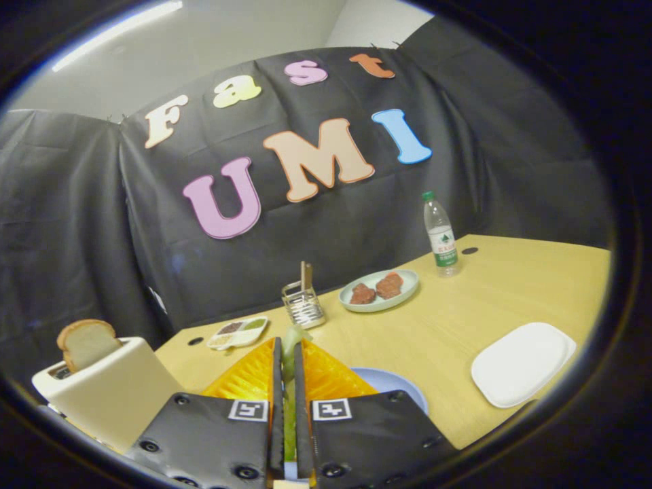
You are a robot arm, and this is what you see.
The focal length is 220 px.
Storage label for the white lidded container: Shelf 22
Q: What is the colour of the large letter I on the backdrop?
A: The large letter I is blue.
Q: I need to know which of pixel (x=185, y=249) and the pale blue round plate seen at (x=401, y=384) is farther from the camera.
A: pixel (x=185, y=249)
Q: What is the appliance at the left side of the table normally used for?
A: It is normally used for toasting slices of bread.
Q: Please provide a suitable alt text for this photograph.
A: A robotic gripper works over a table set with food and kitchen items, in front of a black cloth backdrop with colourful letters.
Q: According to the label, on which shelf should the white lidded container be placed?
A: Shelf 22
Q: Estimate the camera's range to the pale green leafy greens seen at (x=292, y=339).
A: 13.0 cm
